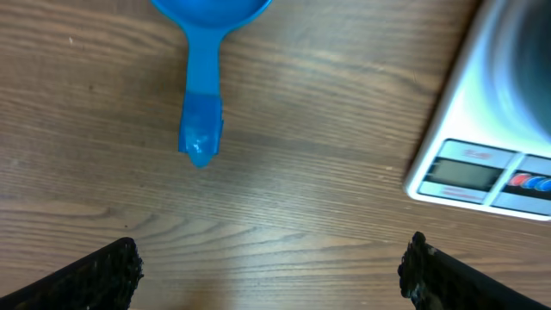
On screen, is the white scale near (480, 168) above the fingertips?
Yes.
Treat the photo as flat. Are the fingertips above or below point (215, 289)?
The fingertips appear above point (215, 289) in the photo.
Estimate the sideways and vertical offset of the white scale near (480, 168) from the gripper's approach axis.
You'd move 173 mm to the right and 41 mm down.
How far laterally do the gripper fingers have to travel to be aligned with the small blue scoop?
That's 42 mm to the left.
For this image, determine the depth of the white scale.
I'd estimate 234 mm.
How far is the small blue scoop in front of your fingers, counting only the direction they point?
Approx. 120 mm.
